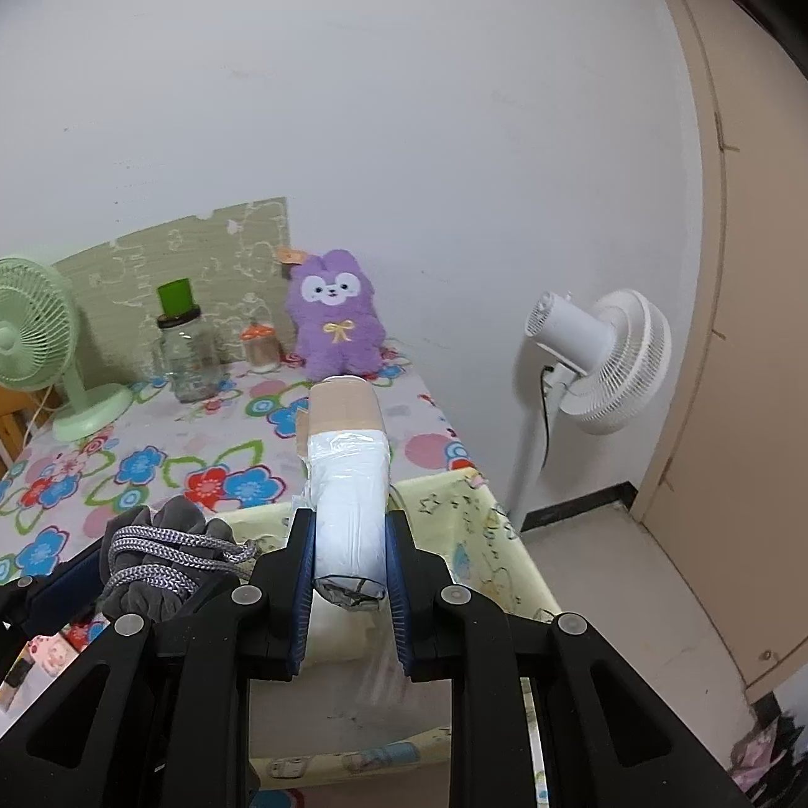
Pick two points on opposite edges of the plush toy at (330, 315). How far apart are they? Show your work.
Physical size ~ 12.4 cm
Edges: (294, 323), (373, 307)
Size in the image = sqrt((373 - 294)**2 + (323 - 307)**2) = 81 px
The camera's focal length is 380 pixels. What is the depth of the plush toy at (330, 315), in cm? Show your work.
Depth = focal length * physical size / size in the image = 380 * 12.4 / 81 = 58.2 cm
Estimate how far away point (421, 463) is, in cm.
39.7
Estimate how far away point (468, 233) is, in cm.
62.0
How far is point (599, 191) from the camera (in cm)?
57.3
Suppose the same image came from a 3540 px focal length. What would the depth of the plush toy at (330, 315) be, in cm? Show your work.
Depth = focal length * physical size / size in the image = 3540 * 12.4 / 81 = 541.9 cm
